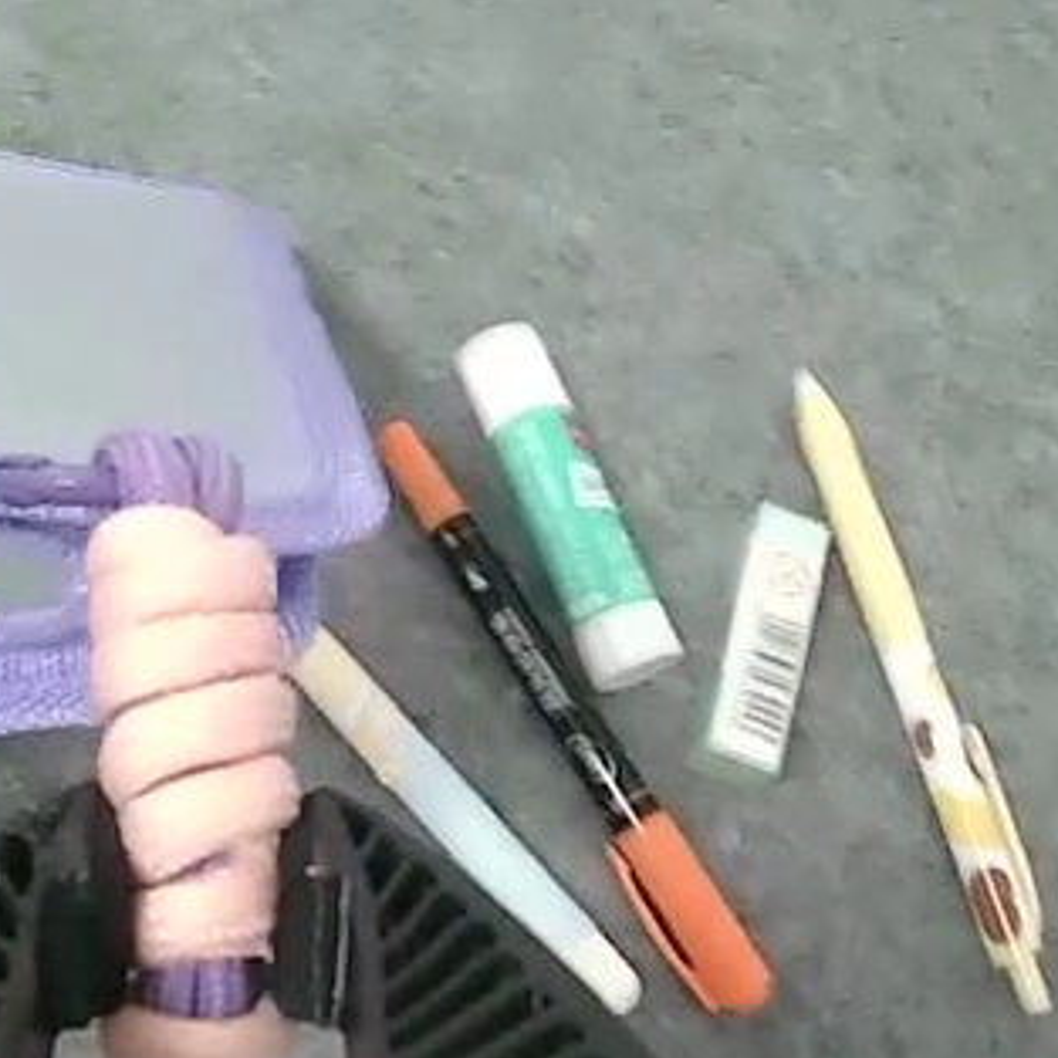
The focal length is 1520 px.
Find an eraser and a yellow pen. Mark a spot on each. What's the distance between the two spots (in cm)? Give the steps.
Eraser: at (765, 640), depth ≈ 31.6 cm
Yellow pen: at (921, 687), depth ≈ 32.4 cm
Difference across the image ≈ 3.7 cm
Depth difference = 32.4 − 31.6 = 0.8 cm
Distance = √(difference across the image² + depth difference²) = √(3.7² + 0.8²) = 3.8 cm
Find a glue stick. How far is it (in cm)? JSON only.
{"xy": [569, 501], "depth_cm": 32.0}
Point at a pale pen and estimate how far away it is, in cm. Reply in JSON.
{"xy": [468, 823], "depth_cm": 30.4}
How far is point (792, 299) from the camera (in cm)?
36.9
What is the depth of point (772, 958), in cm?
30.7
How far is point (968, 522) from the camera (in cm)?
35.2
